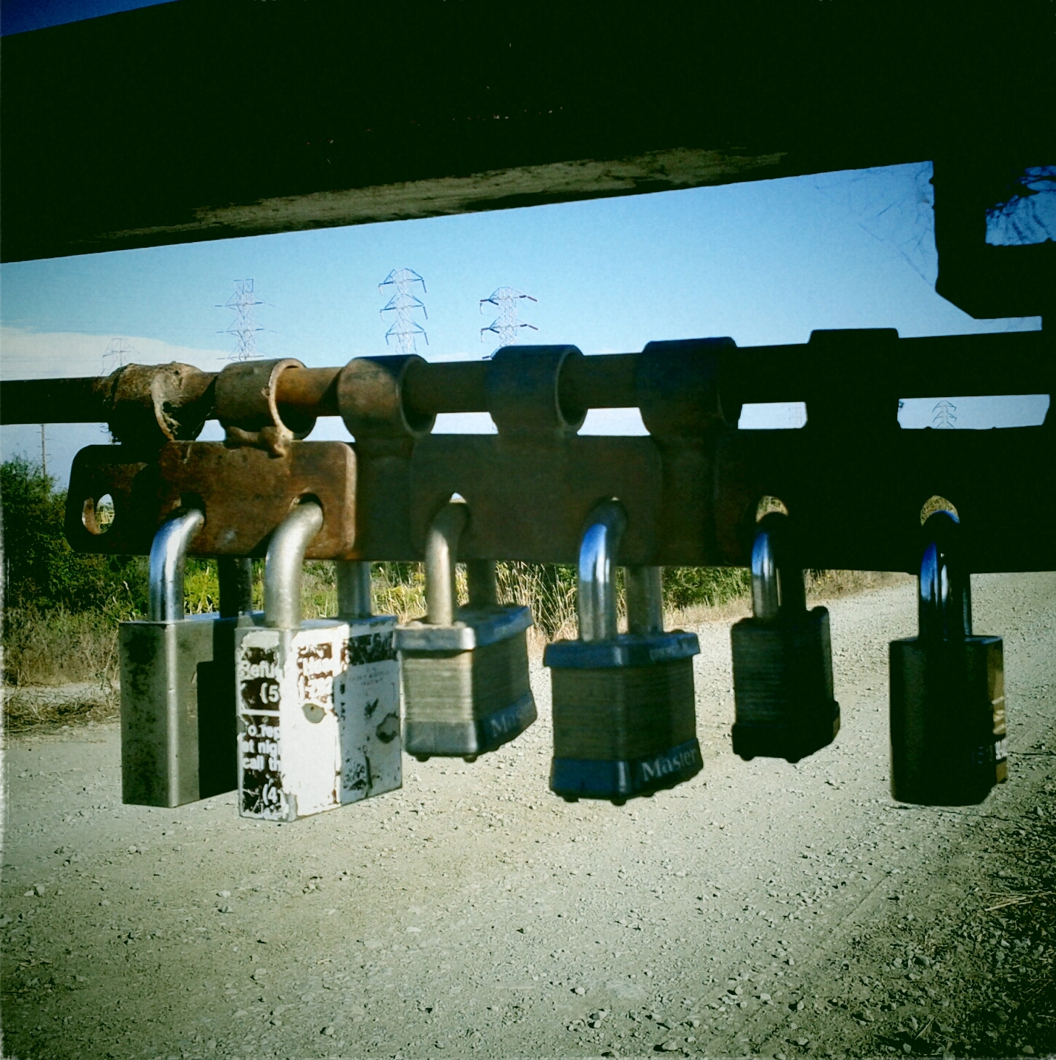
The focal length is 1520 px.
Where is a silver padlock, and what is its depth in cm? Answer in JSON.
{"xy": [312, 691], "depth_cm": 42.7}
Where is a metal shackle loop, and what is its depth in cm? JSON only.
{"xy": [599, 572], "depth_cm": 40.5}
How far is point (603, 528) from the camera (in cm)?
40.6
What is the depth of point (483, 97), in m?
0.415
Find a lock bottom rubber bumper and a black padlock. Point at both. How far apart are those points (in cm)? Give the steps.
Lock bottom rubber bumper: pixel (625, 774), depth ≈ 39.5 cm
Black padlock: pixel (621, 682), depth ≈ 39.9 cm
Offset in the image plane ≈ 2.4 cm
Depth offset = 39.9 - 39.5 = 0.4 cm
Total distance = sqrt(offset in the image plane^2 + depth offset^2) = sqrt(2.4^2 + 0.4^2) = 2.4 cm
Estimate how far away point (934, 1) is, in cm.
36.2
